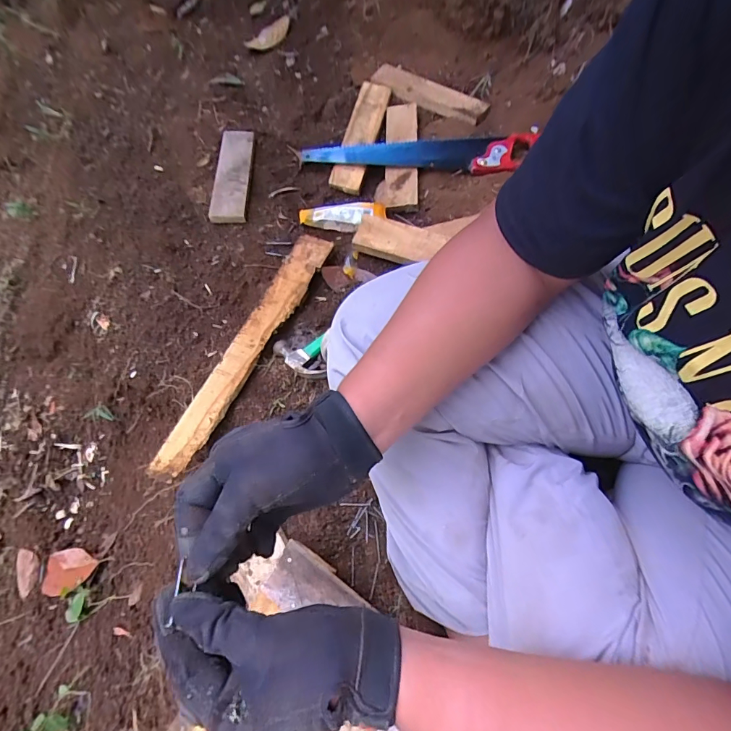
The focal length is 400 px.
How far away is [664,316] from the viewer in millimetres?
255

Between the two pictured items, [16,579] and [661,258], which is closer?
[661,258]

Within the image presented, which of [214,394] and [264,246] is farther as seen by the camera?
[264,246]

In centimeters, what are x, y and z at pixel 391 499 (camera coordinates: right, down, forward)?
(2.7, 14.2, 42.7)

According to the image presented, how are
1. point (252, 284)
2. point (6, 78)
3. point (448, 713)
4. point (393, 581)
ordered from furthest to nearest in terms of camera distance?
point (6, 78) → point (252, 284) → point (393, 581) → point (448, 713)

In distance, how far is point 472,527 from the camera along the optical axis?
16.25 inches

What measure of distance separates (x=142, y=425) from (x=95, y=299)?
0.27 meters

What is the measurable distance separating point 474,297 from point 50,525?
2.957 feet

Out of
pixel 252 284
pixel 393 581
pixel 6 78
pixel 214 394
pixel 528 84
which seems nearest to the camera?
pixel 393 581

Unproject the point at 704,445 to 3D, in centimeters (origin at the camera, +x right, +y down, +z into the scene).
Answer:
(21.7, 5.1, 25.9)

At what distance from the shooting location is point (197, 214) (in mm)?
765

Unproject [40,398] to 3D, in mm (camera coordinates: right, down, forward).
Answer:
(-672, 68, 835)

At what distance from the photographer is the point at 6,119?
3.398 ft

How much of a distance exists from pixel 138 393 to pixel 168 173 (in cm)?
46.7

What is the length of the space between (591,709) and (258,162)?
0.91m

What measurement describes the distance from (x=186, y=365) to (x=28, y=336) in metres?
0.51

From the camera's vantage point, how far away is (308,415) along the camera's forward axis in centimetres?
29.6

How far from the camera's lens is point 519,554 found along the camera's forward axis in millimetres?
371

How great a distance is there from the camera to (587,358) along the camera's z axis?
414 millimetres

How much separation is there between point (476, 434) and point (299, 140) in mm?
761

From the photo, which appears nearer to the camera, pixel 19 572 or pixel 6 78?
pixel 19 572

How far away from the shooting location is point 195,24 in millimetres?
1107

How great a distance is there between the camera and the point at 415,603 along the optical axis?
1.503 feet
